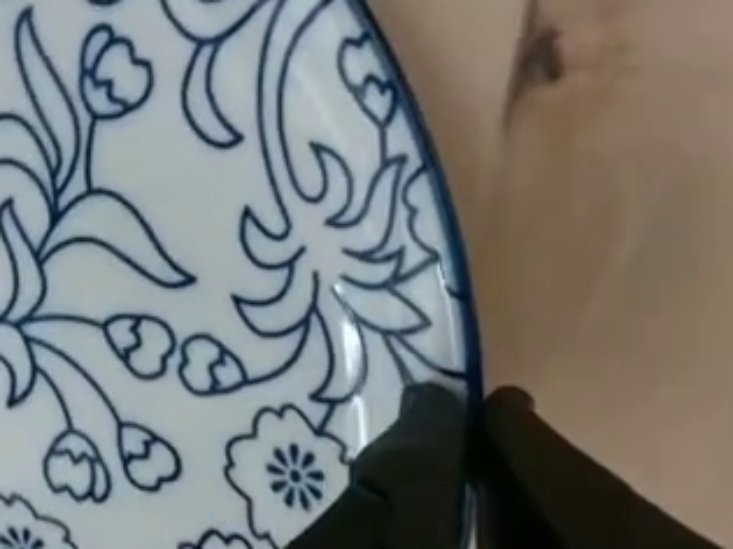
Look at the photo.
From the lens, the spot at <382, 59> is about 11.7 cm away.
The Euclidean distance from the spot at <382, 59> to the spot at <150, 443> measures 7.9 cm.
From the lens, the spot at <150, 443> is about 13.8 cm away.
The camera depth at the spot at <648, 438> is 12.0 cm.
The distance between the lens and the spot at <126, 8> is 12.3 cm.
Relative to the camera, the spot at <59, 154> sits at a depth of 13.1 cm.
distance from the spot at <8, 229> to the spot at <36, 3> is roughly 4.0 cm
